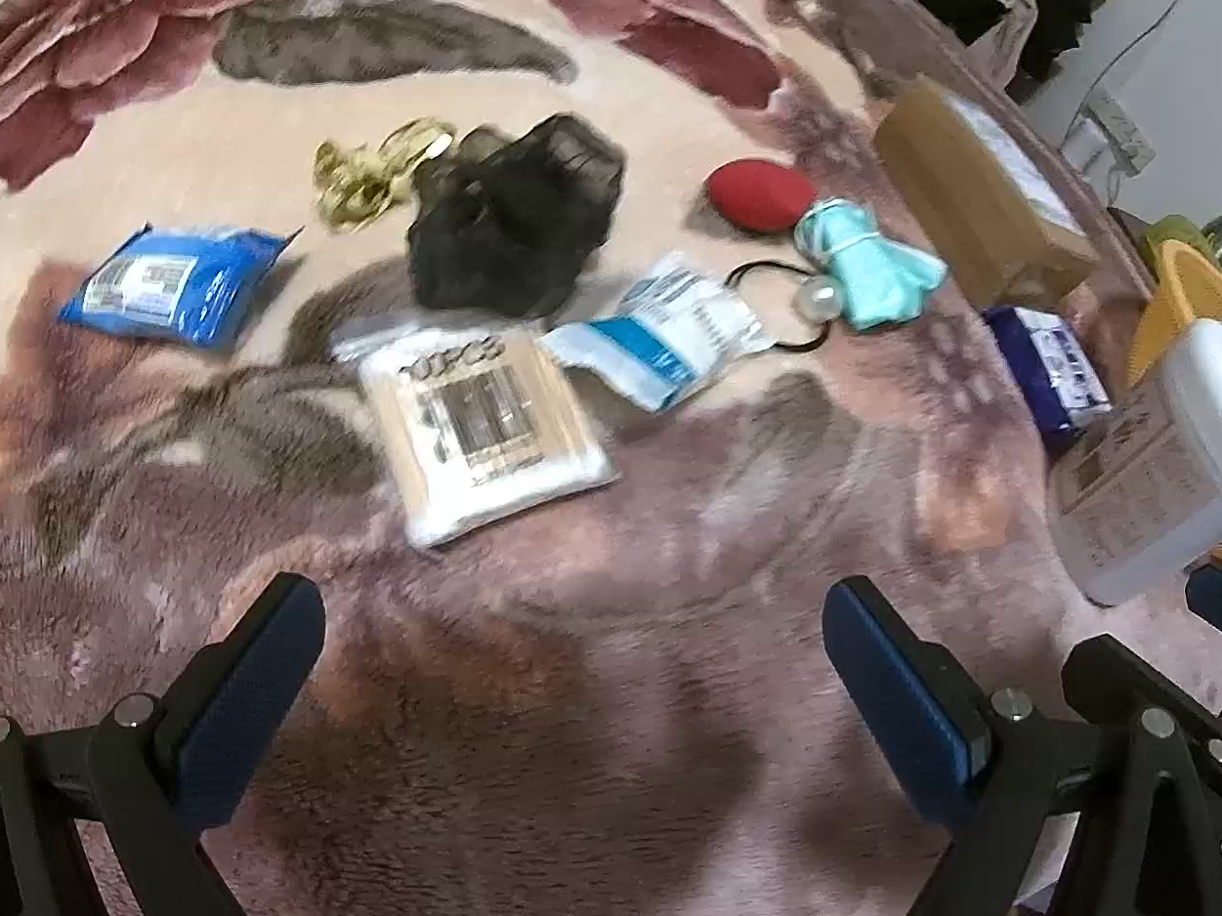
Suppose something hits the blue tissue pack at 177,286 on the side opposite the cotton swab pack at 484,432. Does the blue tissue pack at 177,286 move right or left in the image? Right
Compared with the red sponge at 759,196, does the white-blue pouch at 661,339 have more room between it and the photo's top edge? Yes
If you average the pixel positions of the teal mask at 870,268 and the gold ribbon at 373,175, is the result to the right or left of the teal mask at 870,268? Left
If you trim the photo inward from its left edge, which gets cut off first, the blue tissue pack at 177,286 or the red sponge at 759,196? The blue tissue pack
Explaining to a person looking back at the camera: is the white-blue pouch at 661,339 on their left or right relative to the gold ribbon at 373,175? Left
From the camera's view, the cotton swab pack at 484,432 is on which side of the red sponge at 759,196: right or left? Left
